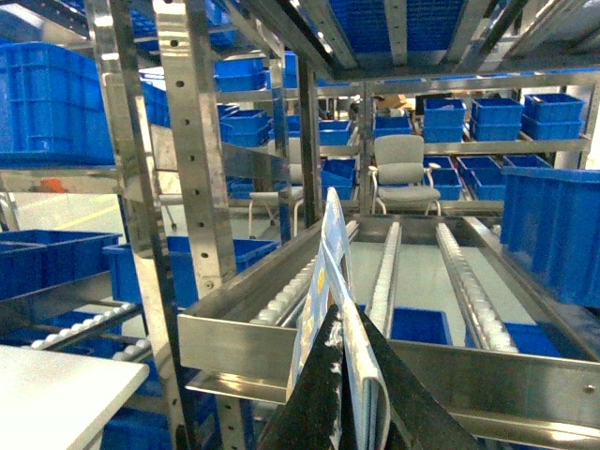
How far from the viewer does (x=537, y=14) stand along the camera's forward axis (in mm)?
827

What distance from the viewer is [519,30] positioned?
933 millimetres

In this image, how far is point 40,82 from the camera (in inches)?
22.01

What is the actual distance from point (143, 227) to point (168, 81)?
8.49 inches

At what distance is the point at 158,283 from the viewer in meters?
0.601

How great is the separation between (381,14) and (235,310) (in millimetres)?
700

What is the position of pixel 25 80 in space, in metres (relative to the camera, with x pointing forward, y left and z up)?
(0.562, 0.421, 0.230)

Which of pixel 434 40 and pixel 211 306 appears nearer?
pixel 211 306

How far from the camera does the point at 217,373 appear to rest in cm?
51.6

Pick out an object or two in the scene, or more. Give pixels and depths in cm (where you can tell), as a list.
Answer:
- flower gift bag (328,282)
- white worktop (56,388): 61.3 cm

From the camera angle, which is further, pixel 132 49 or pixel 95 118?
pixel 95 118

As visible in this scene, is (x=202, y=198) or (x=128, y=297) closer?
(x=202, y=198)

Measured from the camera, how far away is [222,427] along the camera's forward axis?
26.36 inches

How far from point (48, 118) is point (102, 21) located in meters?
0.180

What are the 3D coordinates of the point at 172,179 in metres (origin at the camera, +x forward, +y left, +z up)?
(0.600, 0.217, 0.086)

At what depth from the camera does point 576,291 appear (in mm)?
491

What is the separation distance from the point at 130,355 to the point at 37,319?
51.7 centimetres

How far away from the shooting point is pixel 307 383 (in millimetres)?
69
